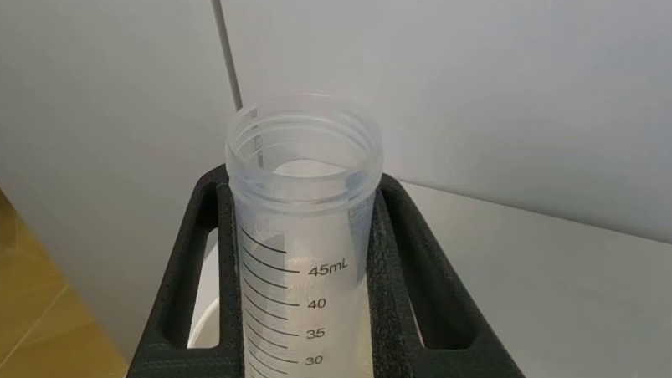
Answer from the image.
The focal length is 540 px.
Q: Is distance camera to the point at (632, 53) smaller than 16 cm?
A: No.
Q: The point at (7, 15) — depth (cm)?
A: 41.1 cm.
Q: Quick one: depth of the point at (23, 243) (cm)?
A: 132.6 cm.
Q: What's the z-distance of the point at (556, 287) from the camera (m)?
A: 0.291 m.
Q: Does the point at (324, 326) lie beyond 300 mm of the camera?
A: No.
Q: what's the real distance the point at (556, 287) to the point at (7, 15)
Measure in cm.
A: 44.4 cm.
